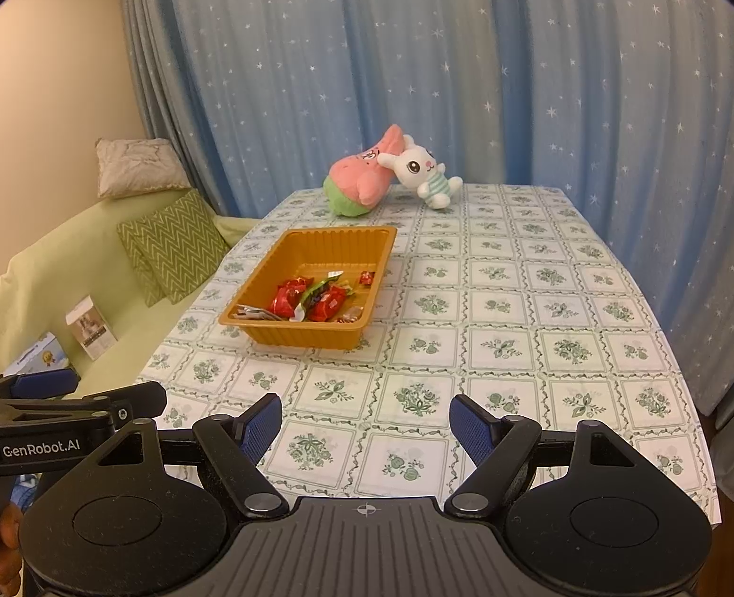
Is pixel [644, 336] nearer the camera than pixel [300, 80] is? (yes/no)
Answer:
Yes.
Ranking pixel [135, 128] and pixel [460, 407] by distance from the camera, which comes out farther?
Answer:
The farther one is pixel [135, 128].
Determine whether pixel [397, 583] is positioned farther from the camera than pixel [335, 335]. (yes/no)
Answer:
No.
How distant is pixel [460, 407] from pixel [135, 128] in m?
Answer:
Best guess: 2.021 metres.
